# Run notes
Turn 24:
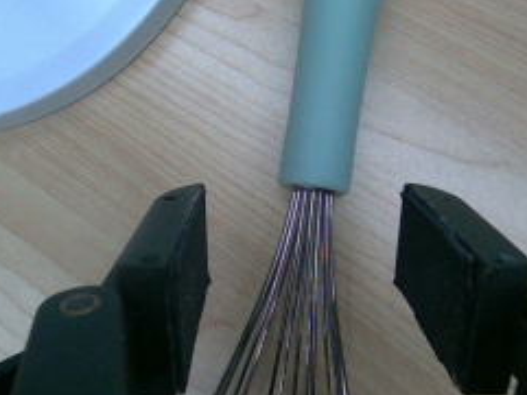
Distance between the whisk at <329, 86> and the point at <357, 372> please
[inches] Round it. 4 inches
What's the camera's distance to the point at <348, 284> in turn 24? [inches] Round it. 6 inches
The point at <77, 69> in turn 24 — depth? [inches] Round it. 6 inches
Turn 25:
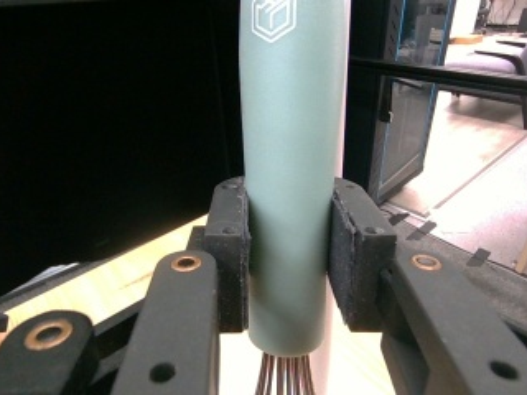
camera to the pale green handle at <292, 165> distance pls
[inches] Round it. 3 inches
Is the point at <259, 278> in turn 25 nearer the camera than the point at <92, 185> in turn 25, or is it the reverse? the point at <259, 278> in turn 25
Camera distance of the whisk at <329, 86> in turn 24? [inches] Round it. 5 inches
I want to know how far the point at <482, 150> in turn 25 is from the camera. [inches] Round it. 95 inches
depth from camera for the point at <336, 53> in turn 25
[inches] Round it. 3 inches
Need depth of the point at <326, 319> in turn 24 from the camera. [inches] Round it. 6 inches
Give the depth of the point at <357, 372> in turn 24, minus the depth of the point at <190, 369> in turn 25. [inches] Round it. 4 inches
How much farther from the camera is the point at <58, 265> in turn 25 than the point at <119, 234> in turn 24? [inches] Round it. 40 inches
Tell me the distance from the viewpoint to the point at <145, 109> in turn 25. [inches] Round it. 46 inches
